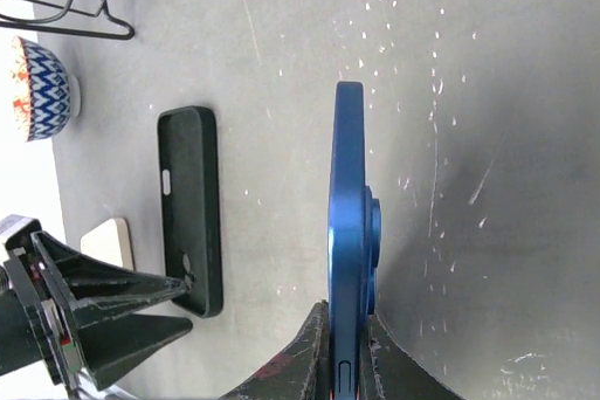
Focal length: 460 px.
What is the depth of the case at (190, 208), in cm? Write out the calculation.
Physical span ≈ 15.6 cm
Opposite edges: (185, 107), (197, 315)
Span in pixels = √((197 - 185)² + (315 - 107)²) = 208 px
Depth = focal length · physical span / span in pixels = 460 · 15.6 / 208 = 34.5 cm
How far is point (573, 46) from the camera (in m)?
0.141
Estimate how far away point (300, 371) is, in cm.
8.9
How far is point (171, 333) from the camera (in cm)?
37.2
